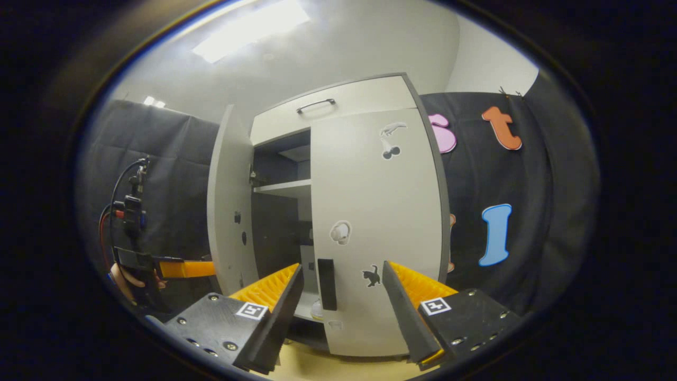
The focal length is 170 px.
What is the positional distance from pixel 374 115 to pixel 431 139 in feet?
0.483

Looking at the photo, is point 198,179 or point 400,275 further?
point 198,179

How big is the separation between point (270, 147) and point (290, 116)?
13.9 cm

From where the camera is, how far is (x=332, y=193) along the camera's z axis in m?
0.362

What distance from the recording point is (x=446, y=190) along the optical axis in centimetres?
27.6

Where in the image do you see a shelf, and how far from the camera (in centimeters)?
(285,188), 46.8 centimeters

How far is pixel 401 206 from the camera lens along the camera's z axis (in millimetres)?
307

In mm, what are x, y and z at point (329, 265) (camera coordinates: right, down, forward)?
(-21, 167, 324)

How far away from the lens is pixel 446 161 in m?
0.602

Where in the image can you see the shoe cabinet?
[339, 101]

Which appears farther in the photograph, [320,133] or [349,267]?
[320,133]

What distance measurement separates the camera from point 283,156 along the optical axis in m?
0.653

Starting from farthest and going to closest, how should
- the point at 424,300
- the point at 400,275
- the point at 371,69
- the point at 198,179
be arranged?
the point at 371,69 > the point at 198,179 > the point at 400,275 > the point at 424,300

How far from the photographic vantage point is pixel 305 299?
0.507 meters

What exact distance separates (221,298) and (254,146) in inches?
21.36

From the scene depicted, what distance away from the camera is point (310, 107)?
1.401 feet

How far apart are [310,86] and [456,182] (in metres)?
1.538

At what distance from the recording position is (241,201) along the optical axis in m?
0.413

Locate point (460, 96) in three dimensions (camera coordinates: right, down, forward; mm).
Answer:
(628, -576, 577)
